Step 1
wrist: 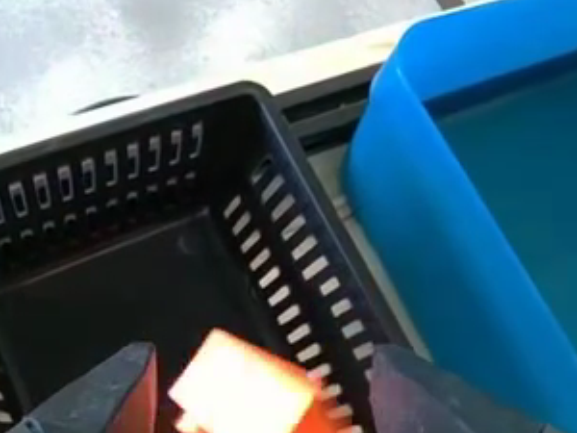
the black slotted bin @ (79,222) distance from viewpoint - 191 mm
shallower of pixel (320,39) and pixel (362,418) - pixel (362,418)
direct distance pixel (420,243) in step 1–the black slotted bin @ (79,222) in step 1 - 110 mm
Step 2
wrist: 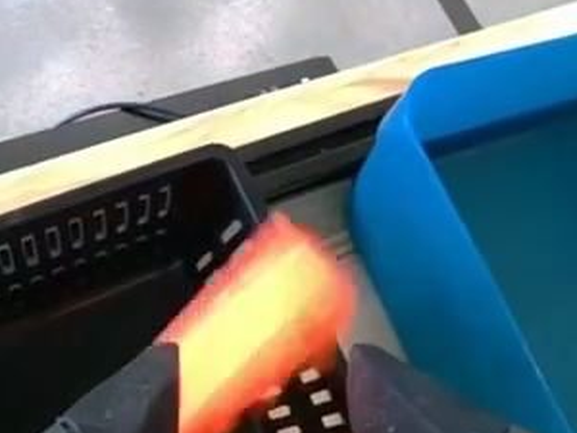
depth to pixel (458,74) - 211 mm
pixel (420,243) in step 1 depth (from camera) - 209 mm
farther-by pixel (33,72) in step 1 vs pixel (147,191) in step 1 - 952 mm
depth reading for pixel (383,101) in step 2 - 260 mm
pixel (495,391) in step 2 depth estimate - 186 mm
